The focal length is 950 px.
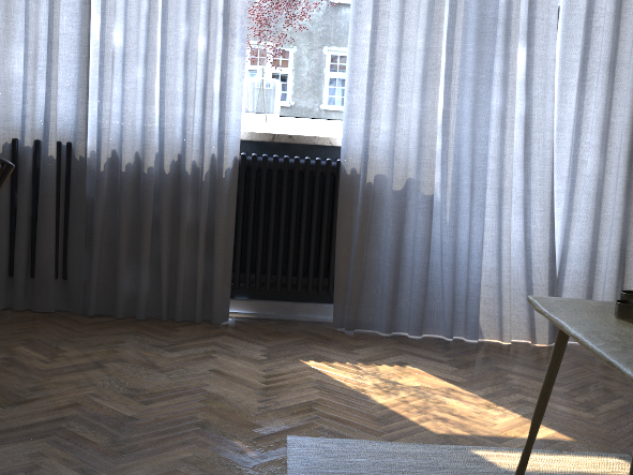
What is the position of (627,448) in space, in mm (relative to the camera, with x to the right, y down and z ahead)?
(929, 631, 2832)

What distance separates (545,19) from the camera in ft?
13.1

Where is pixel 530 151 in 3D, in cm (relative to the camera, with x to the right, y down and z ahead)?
(91, -36, 403)

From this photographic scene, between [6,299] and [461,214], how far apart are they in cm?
201

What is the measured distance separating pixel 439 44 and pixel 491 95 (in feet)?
1.00

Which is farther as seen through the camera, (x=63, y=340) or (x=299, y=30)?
(x=299, y=30)

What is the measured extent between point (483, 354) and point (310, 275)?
0.82 m

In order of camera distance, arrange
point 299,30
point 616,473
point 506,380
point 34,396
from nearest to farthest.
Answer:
point 616,473 < point 34,396 < point 506,380 < point 299,30

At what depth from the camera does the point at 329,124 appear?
4422mm

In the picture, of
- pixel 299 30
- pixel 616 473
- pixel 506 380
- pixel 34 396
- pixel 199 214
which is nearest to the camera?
pixel 616 473

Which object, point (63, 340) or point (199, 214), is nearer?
point (63, 340)

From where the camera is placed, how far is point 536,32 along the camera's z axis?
3.98 meters

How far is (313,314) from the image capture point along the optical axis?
4.33 meters

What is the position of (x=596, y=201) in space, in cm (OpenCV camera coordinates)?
(122, -16, 414)

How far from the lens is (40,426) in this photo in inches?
106

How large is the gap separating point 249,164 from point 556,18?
1.45m

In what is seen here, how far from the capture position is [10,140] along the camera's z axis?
4.05 m

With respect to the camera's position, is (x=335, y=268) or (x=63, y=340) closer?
(x=63, y=340)

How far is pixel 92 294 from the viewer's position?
13.4ft

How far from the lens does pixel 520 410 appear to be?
315cm

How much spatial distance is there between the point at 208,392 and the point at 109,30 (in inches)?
65.8

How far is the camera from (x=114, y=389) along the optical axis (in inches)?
121

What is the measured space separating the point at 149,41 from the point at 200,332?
4.03 ft
